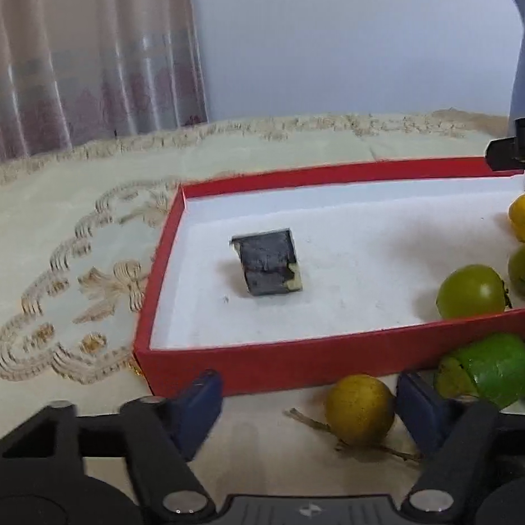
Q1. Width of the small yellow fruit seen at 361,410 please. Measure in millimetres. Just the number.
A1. 28

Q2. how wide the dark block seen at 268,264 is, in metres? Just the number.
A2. 0.030

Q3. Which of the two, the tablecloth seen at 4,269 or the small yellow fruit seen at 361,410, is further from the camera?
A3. tablecloth

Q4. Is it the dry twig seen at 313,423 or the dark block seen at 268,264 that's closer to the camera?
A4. dry twig

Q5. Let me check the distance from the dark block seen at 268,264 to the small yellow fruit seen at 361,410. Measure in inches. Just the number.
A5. 3.9

